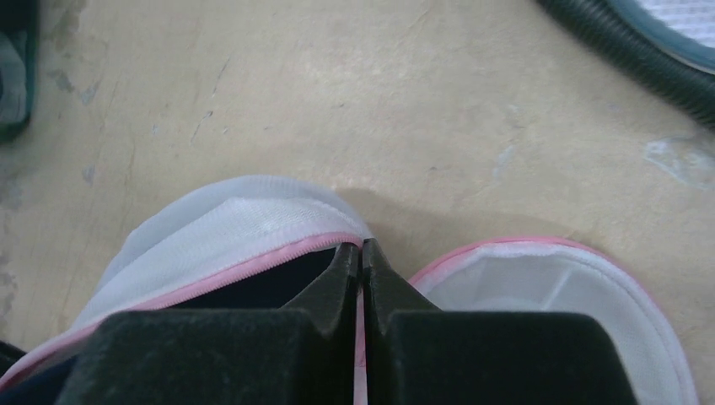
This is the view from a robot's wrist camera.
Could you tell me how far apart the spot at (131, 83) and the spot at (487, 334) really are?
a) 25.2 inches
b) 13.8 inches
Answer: b
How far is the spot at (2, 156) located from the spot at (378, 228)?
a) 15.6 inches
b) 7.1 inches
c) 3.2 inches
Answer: a
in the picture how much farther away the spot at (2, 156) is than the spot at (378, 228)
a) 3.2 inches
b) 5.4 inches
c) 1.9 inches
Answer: b
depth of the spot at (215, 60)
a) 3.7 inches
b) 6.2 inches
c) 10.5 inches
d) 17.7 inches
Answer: c
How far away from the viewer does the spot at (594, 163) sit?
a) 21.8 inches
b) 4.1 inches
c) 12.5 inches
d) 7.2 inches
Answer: d
